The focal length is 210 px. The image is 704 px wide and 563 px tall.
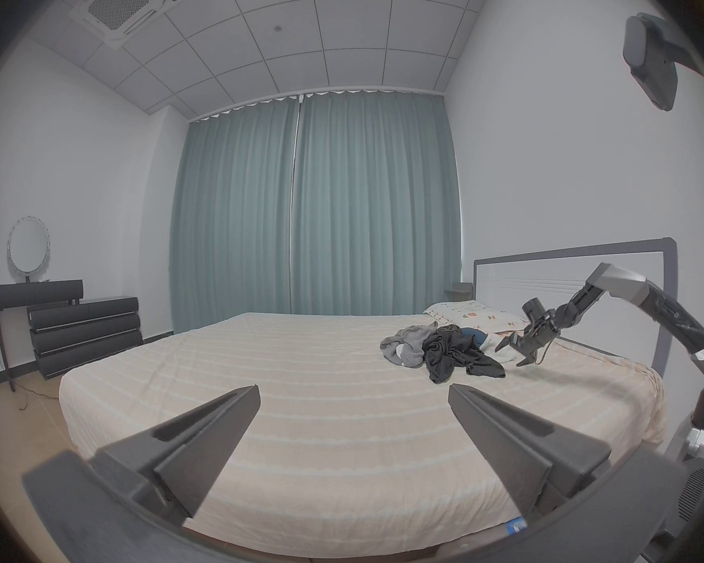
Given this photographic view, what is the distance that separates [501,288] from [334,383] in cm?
129.3

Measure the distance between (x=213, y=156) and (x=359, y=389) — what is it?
112.52 inches

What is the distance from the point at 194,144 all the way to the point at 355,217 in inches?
94.46

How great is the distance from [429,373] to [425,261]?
1495 mm

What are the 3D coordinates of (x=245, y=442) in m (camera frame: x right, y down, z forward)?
(-0.203, 0.303, 0.296)

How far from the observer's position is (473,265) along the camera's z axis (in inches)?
63.65

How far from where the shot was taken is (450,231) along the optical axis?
1.915 meters

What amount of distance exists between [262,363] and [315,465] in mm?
481

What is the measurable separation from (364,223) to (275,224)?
88.5cm

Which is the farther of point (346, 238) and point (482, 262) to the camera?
point (346, 238)

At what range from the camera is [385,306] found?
6.372ft

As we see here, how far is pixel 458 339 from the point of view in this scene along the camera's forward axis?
73.6cm

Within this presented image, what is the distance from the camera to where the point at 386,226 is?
1.923 meters

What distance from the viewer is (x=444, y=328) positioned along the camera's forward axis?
0.809m

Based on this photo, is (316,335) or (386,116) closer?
(316,335)

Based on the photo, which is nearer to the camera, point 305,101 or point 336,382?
point 336,382

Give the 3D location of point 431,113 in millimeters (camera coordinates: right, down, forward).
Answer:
(890, -1910, 1861)

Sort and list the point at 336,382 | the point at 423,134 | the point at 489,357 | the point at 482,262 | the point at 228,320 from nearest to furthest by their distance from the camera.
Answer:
the point at 336,382 → the point at 489,357 → the point at 228,320 → the point at 482,262 → the point at 423,134

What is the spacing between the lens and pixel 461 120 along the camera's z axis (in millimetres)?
1583

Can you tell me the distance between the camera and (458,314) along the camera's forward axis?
113.8 centimetres

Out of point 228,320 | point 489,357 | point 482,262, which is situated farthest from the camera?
point 482,262

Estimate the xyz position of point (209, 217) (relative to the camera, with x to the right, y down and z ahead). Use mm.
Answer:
(-1595, -734, 1987)

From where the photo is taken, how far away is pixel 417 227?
1918 mm
